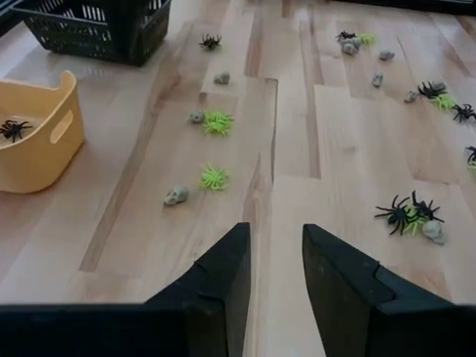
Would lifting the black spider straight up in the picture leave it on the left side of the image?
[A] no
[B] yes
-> B
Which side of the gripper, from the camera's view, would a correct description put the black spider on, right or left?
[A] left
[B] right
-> A
